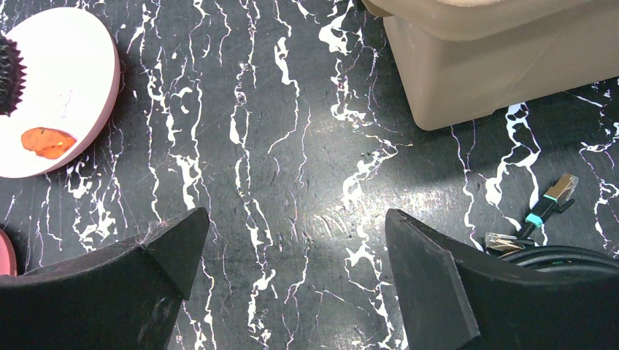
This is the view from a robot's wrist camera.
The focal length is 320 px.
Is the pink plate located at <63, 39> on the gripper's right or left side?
left
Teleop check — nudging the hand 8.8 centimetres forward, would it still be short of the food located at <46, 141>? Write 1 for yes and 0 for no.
1
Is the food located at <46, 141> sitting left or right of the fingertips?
left
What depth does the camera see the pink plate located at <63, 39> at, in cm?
36.8 centimetres
